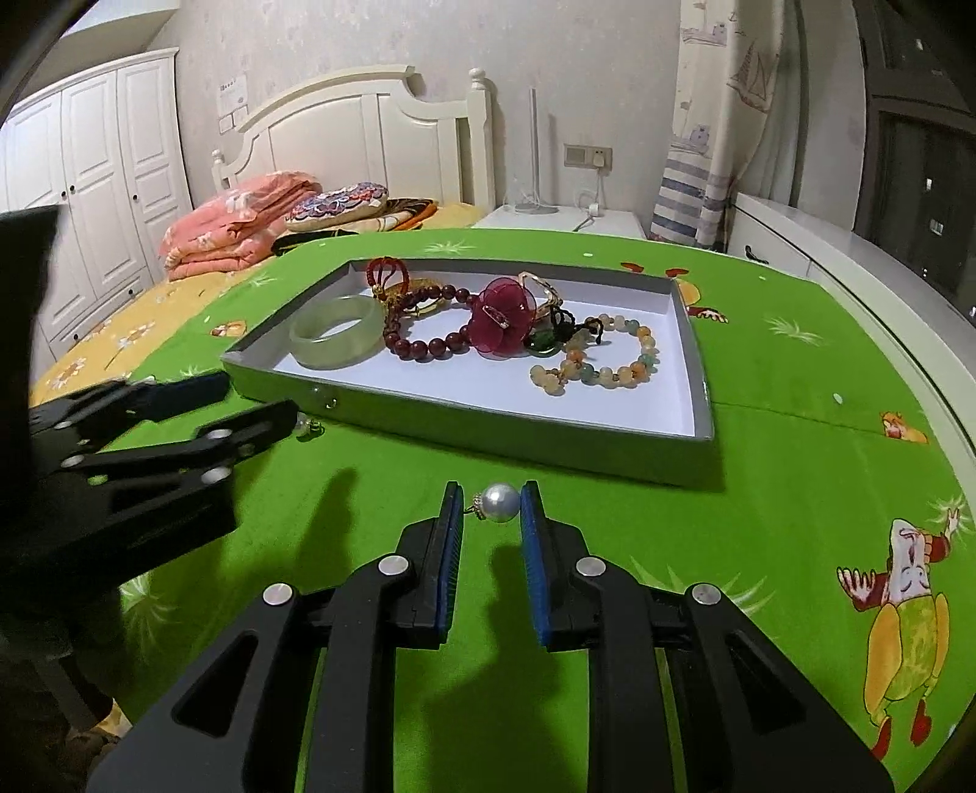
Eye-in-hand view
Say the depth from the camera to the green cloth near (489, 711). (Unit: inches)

I'd estimate 3.7 in.

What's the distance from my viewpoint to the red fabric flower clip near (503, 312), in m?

0.226 m from the camera.

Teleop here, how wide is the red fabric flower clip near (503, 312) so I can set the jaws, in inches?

It measures about 1.5 in.

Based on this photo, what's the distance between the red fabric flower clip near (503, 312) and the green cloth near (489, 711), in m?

Approximately 0.206 m.

